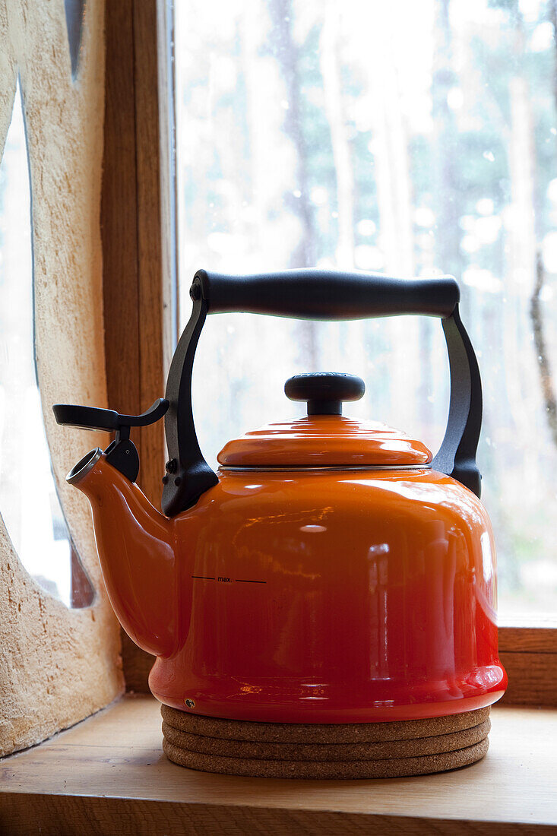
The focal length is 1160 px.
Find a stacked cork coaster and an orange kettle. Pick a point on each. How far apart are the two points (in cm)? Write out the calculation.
Stacked cork coaster: at (324, 745), depth: about 58.3 cm
Orange kettle: at (305, 534), depth: about 57.8 cm
Difference in the image plane: about 10.7 cm
Depth difference = 58.3 - 57.8 = 0.5 cm
Straight-line distance = sqrt(difference in the image plane^2 + depth difference^2) = sqrt(10.7^2 + 0.5^2) = 10.7 cm
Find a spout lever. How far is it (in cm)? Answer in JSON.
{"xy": [112, 424], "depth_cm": 60.6}
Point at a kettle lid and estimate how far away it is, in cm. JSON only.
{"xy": [324, 432], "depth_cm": 62.2}
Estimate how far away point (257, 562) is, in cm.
58.0
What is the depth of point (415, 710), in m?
0.580
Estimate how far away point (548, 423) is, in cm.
76.9
